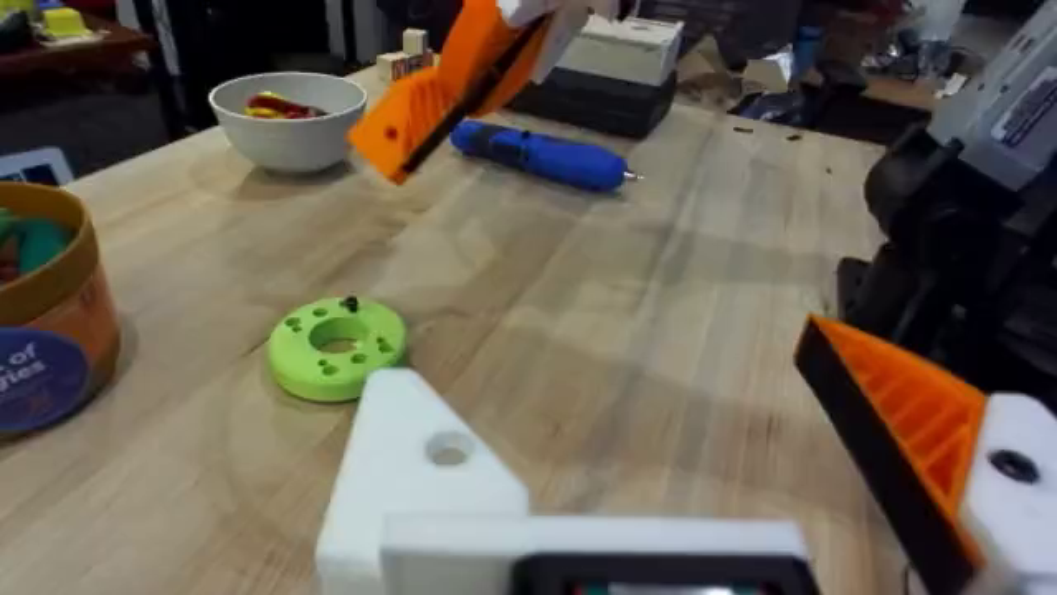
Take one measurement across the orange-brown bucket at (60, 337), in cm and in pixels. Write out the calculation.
Physical size ≈ 13.9 cm
Edge pixels: (60, 190), (60, 418)
Apparent size = 418 − 190 = 228 px
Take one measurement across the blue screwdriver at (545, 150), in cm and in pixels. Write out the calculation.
Physical size ≈ 4.4 cm
Edge pixels: (540, 176), (549, 136)
Apparent size = √((549 − 540)² + (176 − 136)²) = 41 px
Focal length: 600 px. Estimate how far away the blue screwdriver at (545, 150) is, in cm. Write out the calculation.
Distance = focal length × physical size ÷ apparent size = 600 × 4.4 ÷ 41 = 64.4 cm
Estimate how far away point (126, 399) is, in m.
0.36
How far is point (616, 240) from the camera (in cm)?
57.3
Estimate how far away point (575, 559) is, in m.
0.11
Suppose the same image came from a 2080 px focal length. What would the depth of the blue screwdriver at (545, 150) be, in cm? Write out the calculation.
Distance = focal length × physical size ÷ apparent size = 2080 × 4.4 ÷ 41 = 223.2 cm
